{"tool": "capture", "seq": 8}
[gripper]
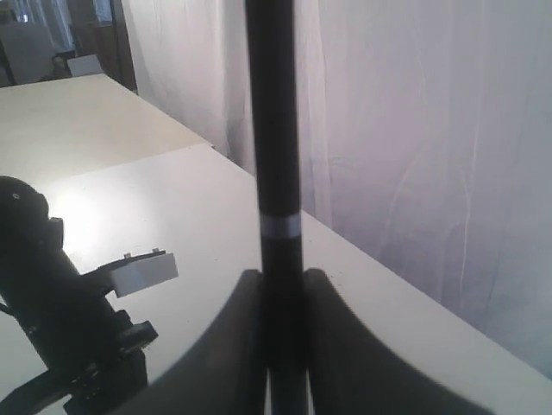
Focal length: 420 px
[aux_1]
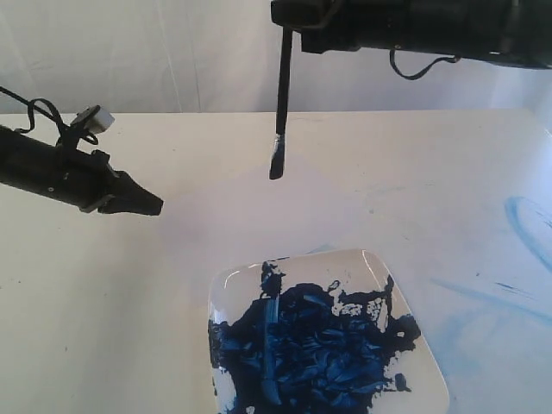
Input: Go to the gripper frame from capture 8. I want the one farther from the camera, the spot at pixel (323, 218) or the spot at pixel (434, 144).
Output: It's the spot at pixel (323, 218).
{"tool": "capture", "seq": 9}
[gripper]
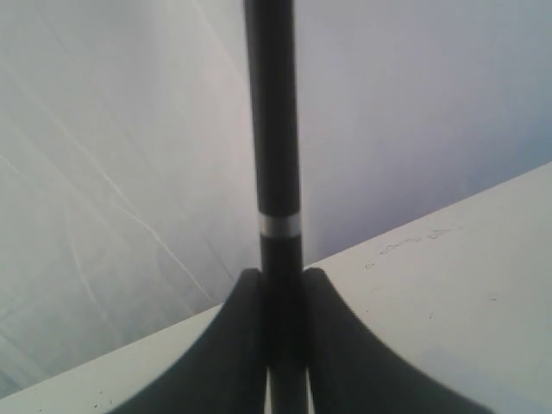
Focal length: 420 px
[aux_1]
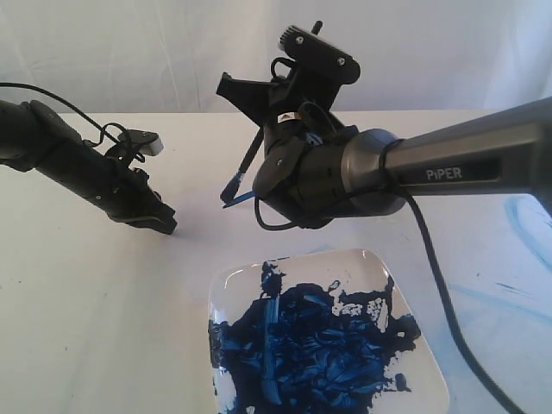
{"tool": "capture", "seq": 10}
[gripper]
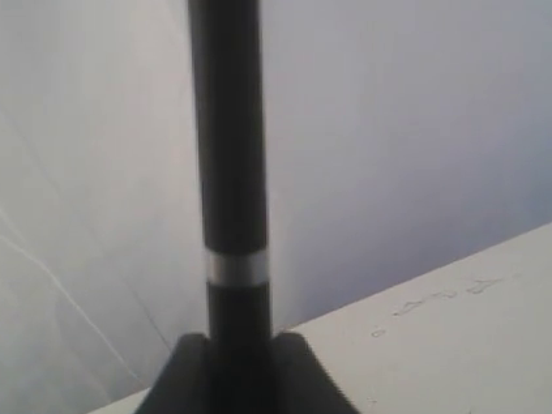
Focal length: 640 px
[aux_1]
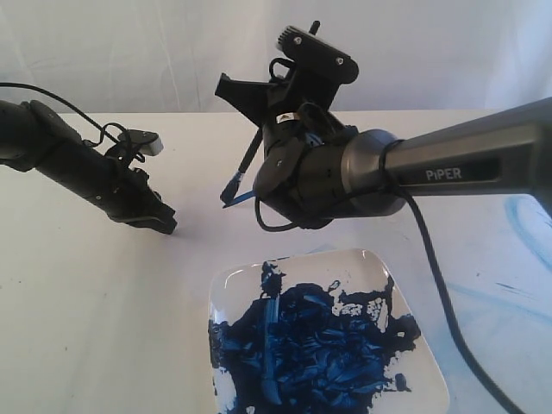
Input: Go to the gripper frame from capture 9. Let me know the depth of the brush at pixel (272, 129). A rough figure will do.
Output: That's 0.09 metres.
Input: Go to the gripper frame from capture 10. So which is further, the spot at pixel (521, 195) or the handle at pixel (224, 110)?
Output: The spot at pixel (521, 195) sits farther back.
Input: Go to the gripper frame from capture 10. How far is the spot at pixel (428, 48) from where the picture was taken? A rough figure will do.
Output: Roughly 0.46 metres from the viewpoint.
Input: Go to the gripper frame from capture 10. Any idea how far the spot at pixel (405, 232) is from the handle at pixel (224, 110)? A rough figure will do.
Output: 0.46 metres or so.
